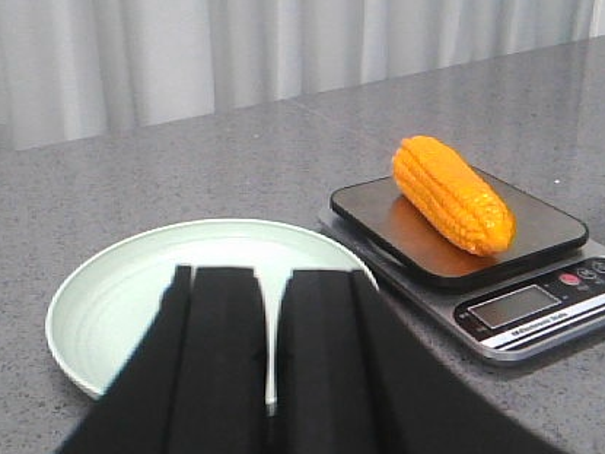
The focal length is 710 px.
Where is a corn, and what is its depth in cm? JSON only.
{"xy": [435, 177], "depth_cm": 47.5}
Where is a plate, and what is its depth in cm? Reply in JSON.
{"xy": [104, 308], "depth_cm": 45.7}
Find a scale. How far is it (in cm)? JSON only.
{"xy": [515, 302], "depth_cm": 42.8}
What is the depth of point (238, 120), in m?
0.82
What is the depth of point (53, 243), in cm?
55.9
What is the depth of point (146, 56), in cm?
80.2
